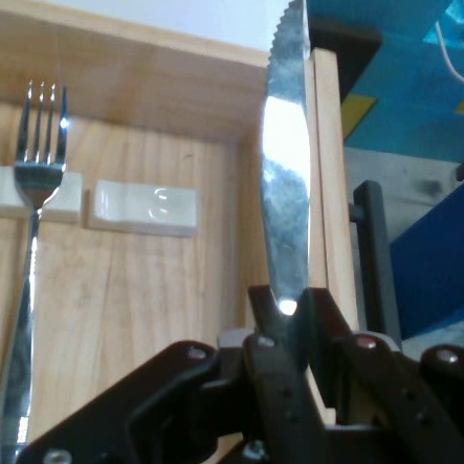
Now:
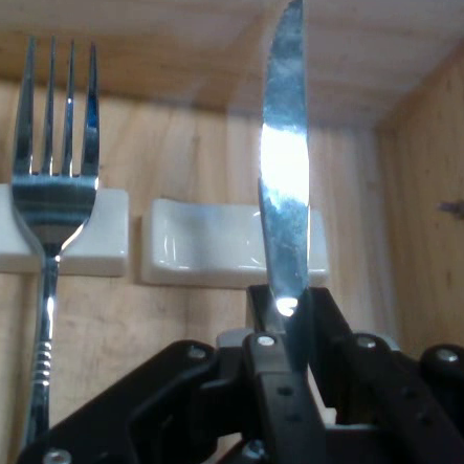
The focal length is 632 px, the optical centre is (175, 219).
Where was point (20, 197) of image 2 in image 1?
[19, 174]
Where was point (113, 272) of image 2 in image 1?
[71, 220]
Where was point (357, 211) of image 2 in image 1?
[222, 192]
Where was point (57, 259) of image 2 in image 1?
[39, 211]
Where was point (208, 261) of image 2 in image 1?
[129, 217]
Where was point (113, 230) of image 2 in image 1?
[72, 196]
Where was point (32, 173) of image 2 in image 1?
[27, 160]
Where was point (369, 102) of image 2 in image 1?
[232, 126]
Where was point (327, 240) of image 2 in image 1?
[201, 208]
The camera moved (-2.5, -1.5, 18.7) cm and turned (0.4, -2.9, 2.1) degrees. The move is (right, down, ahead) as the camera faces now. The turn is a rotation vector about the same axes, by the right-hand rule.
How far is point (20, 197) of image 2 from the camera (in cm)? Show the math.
In image 1: (19, 174)
Lens distortion: small
Corrected for the turn = (19, 174) rotated by (-0.4, 2.9, -2.1) degrees = (51, 184)
Parallax in x = 51 - 20 = 31 px
Pixels from centre = 51 - 175 = -124 px
Depth = (focal length × move right - pixels from centre × move ahead) / parallax = (632 × (-2.5) - (-124) × 18.7) / 31 = (-1580 - (-2318.8)) / 31 = 738.8 / 31 = 23.8 cm
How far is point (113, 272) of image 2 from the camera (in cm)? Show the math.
In image 1: (71, 220)
Lens distortion: small
Corrected for the turn = (71, 220) rotated by (-0.4, 2.9, -2.1) degrees = (104, 228)
Parallax in y = 228 - 272 = -44 px
Pixels from centre = 228 - 219 = 9 px
Depth = (focal length × move down - pixels from centre × move ahead) / parallax = (632 × (-1.5) - 9 × 18.7) / (-44) = (-948 - 168.3) / (-44) = -1116.3 / (-44) = 25.4 cm
